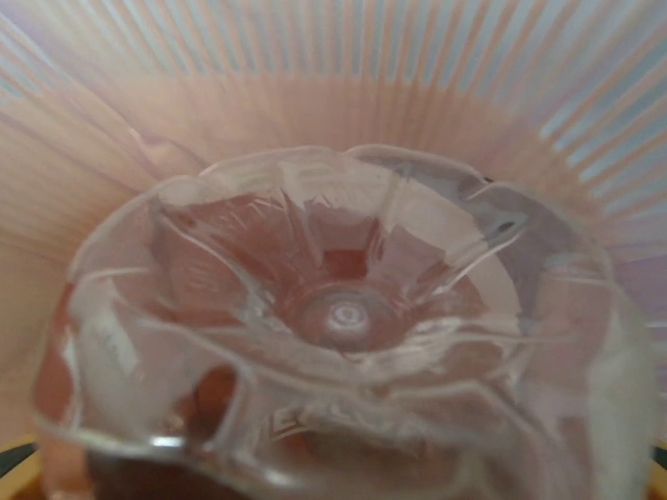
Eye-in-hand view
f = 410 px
What's the range from the camera to pixel (474,126)?
13.3 centimetres.
Checking: how far is pixel (376,81) from my camera right now?
12.5 centimetres.
distance from camera to pixel (496,273)?
12.0 centimetres.
How far away from the viewer does pixel (440,294) sit?
12.6 centimetres.
